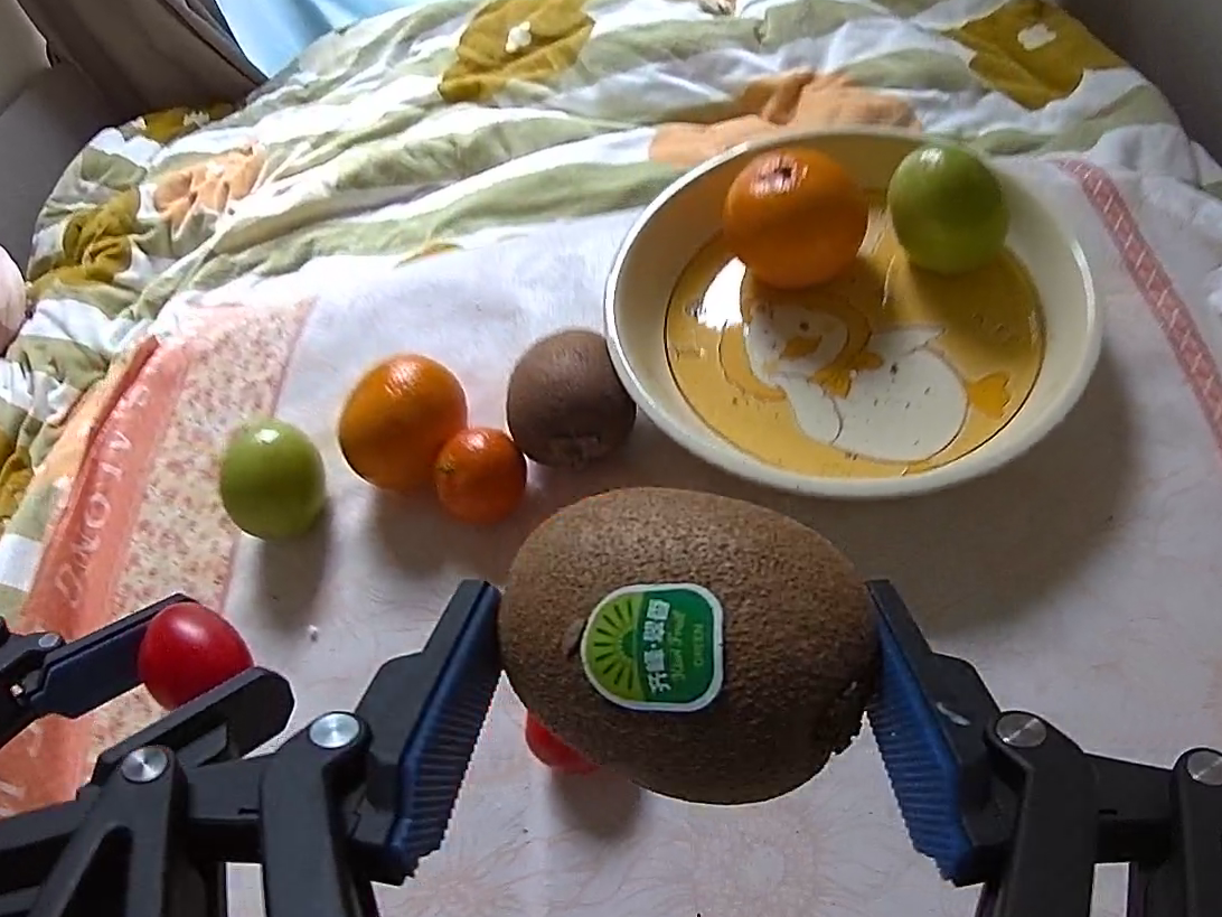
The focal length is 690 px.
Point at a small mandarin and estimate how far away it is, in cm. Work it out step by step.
Pixel: (479, 475)
Edge pixels: (480, 426), (480, 524)
Apparent size = 524 - 426 = 98 px
True size ≈ 3.8 cm
Distance from the camera = focal length × true size / apparent size = 690 × 3.8 / 98 = 26.8 cm
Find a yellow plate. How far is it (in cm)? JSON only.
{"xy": [1064, 371], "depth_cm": 21.9}
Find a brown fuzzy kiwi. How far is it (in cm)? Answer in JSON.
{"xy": [689, 656], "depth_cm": 8.6}
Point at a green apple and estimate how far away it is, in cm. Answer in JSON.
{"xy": [272, 480], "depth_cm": 25.9}
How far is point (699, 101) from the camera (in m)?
0.715
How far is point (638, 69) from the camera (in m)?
0.738
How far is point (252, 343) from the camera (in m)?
0.377
